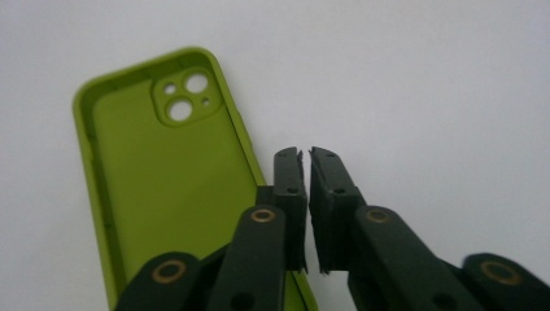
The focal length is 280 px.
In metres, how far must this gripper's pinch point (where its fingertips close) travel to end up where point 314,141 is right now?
0.04

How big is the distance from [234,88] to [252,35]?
0.04m

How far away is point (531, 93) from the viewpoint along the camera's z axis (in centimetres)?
15.1

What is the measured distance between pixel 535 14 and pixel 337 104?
0.14m

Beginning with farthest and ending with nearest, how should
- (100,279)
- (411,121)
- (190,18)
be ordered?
(190,18)
(411,121)
(100,279)

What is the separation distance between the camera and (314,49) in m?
0.16

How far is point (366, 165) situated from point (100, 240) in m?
0.12

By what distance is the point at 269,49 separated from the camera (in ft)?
0.54

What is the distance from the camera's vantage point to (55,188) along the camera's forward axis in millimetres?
138

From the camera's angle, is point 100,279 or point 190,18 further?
point 190,18

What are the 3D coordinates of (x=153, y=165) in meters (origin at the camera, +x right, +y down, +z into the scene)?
(-0.061, 0.005, 0.141)

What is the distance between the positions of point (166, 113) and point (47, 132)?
0.06 m

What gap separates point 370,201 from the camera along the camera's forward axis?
0.13m

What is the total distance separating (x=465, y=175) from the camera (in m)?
0.14

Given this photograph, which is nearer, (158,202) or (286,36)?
(158,202)

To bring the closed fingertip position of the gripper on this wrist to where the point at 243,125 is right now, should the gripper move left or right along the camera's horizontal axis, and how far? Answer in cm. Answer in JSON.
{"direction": "left", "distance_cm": 2.6}

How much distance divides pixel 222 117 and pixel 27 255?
110mm

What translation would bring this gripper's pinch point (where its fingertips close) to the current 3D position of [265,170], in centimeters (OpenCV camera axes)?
(-1.5, 0.0, 2.6)

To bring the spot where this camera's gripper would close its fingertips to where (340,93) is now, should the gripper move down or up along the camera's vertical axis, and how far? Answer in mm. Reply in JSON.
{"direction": "up", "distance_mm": 41}

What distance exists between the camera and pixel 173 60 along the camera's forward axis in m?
0.15

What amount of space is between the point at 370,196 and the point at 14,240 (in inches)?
6.59

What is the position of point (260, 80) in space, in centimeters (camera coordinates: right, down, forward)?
(-0.9, -4.2, 15.7)

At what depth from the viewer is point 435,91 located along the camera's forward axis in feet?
0.50

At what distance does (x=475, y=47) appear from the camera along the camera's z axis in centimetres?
16.2

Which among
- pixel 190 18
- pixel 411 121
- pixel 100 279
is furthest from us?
pixel 190 18

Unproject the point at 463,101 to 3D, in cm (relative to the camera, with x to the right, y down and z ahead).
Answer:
(10.1, -2.9, 15.0)

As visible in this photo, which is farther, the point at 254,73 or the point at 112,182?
the point at 254,73
